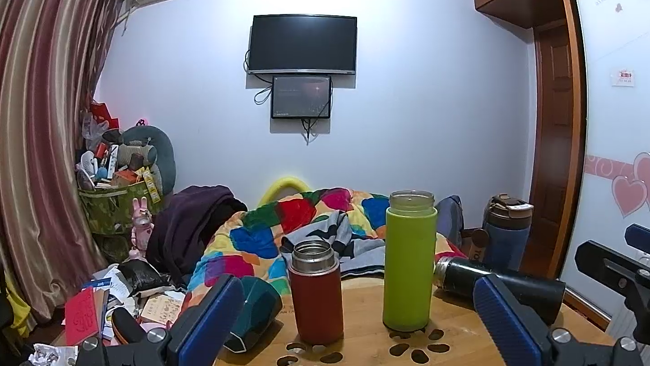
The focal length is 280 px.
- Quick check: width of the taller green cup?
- Roughly 0.059 meters
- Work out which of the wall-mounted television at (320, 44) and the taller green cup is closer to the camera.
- The taller green cup
